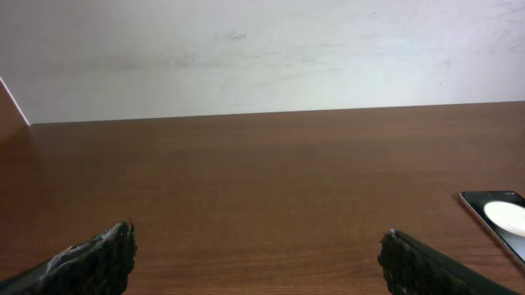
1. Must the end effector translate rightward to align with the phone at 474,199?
yes
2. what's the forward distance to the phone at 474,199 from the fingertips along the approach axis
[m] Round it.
around 0.21 m
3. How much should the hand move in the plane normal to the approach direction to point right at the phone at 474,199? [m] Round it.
0.27 m to the right / 0.14 m down
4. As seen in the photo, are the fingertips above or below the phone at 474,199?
below
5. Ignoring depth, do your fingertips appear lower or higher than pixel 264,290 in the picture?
higher
